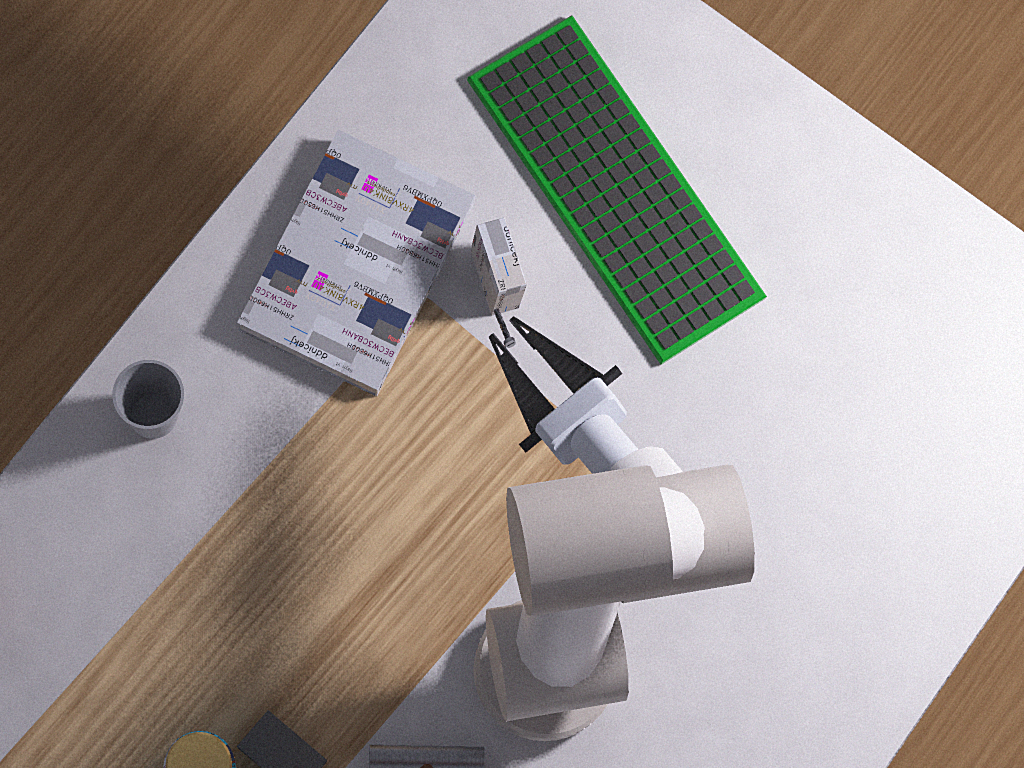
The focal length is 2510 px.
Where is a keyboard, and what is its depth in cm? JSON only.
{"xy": [616, 189], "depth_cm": 256.4}
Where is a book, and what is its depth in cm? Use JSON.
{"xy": [356, 263], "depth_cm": 251.0}
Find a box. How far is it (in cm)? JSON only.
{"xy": [498, 266], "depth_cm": 245.9}
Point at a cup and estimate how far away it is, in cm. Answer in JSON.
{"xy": [149, 397], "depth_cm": 248.7}
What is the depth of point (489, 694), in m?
2.416
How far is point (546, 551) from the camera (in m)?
1.965
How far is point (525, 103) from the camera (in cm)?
257.7
